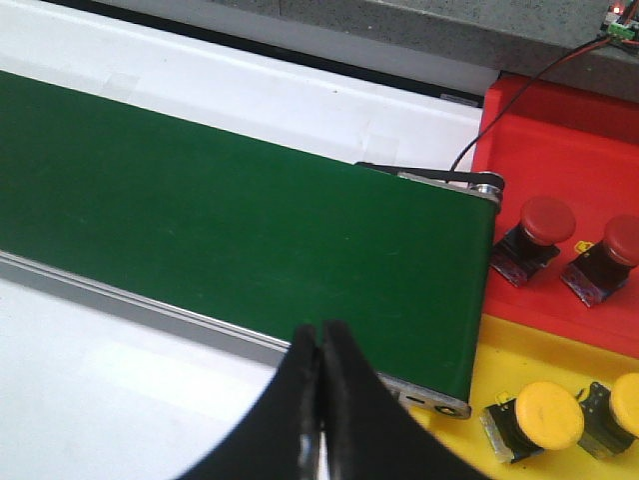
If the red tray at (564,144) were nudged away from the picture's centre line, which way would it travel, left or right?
right
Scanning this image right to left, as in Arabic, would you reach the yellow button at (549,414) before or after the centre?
before
